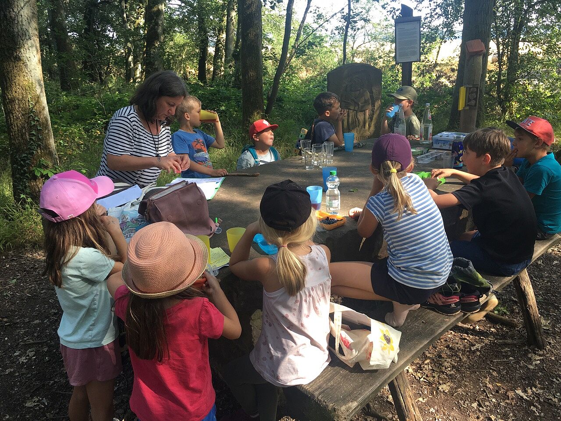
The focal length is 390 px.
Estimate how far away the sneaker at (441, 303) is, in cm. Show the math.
Edges: (421, 304), (460, 310)
Real size across the view ≈ 22.6 cm
Apparent size = √((460 - 421)² + (310 - 304)²) = 39 px
Distance = focal length × real size / apparent size = 390 × 22.6 / 39 = 226.0 cm
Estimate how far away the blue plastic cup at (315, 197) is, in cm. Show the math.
Edges: (316, 185), (316, 210)
Real size across the view ≈ 16.5 cm
Apparent size = 210 - 185 = 25 px
Distance = focal length × real size / apparent size = 390 × 16.5 / 25 = 257.4 cm
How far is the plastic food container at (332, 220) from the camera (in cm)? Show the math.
Edges: (315, 214), (346, 221)
Real size across the view ≈ 19.8 cm
Apparent size = √((346 - 315)² + (221 - 214)²) = 32 px
Distance = focal length × real size / apparent size = 390 × 19.8 / 32 = 241.3 cm
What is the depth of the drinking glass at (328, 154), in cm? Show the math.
Edges: (328, 141), (328, 165)
Real size across the view ≈ 22.9 cm
Apparent size = 165 - 141 = 24 px
Distance = focal length × real size / apparent size = 390 × 22.9 / 24 = 372.1 cm
